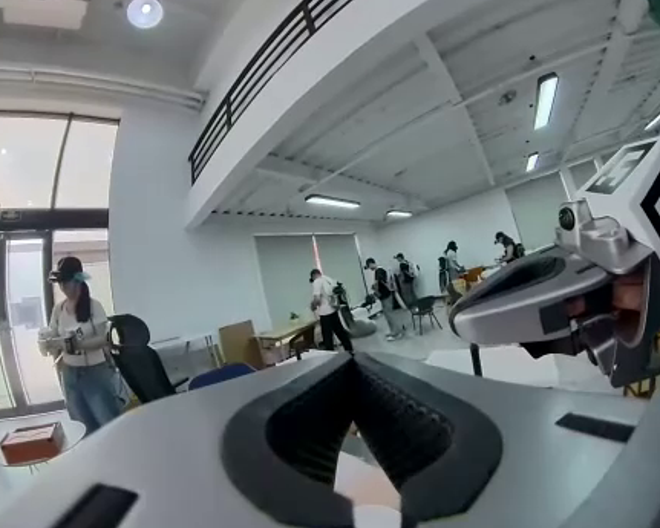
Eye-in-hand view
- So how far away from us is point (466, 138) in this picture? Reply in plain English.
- The z-distance from the camera to point (466, 138) is 254.1 centimeters.
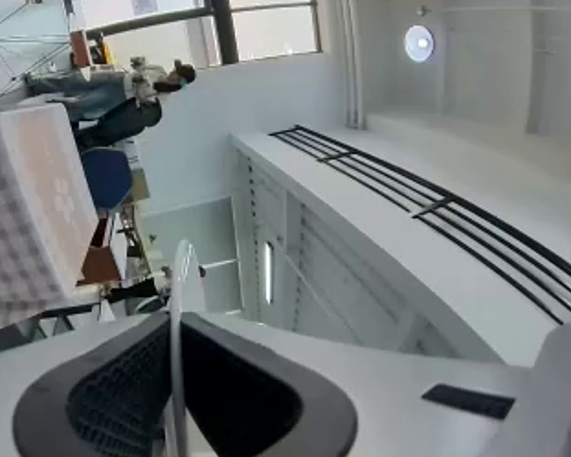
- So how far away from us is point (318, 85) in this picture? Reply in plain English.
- The z-distance from the camera to point (318, 85) is 473.8 centimeters.
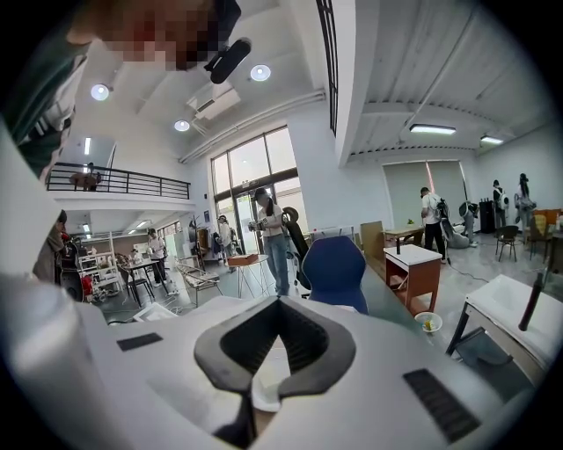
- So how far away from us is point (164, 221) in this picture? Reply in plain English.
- The z-distance from the camera to point (164, 221) is 551.5 centimeters.
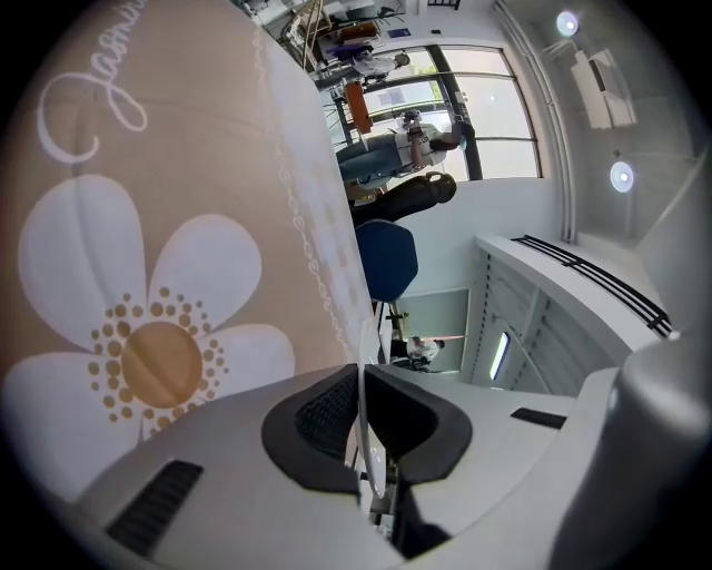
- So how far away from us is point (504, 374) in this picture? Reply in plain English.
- The z-distance from the camera to point (504, 374) is 221.5 centimeters.
